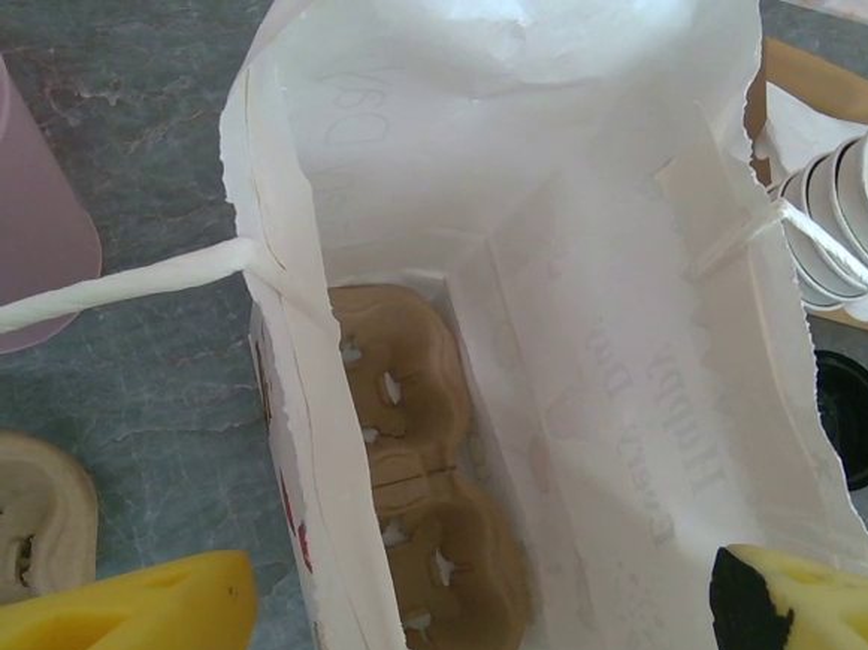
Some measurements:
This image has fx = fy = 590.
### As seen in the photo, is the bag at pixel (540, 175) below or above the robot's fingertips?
above

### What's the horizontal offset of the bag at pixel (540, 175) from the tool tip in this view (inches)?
right by 1

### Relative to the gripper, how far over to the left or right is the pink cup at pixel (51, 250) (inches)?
left by 7

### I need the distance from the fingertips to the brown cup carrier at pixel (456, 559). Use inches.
9

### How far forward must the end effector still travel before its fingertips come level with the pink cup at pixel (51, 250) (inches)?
7

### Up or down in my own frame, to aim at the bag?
up

